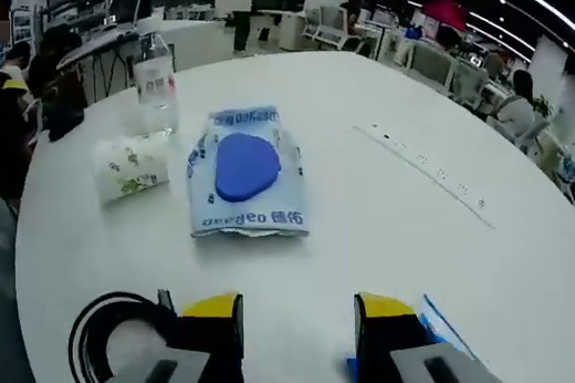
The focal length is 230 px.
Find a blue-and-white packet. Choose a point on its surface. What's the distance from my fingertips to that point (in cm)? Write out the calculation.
Where the fingertips would meet: at (318, 291), depth ≈ 12.8 cm
Blue-and-white packet: at (275, 210), depth ≈ 21.7 cm
Forward = object depth - fingertip depth = 21.7 - 12.8 = 8.9 cm
Right of the fingertips ≈ -3.2 cm
Down from the fingertips ≈ -4.2 cm
Distance = sqrt(forward^2 + right^2 + down^2) = sqrt(8.9^2 + (-3.2)^2 + (-4.2)^2) = 10.3 cm
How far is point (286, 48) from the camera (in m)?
3.602
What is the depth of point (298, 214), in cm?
21.8
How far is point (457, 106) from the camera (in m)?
0.661
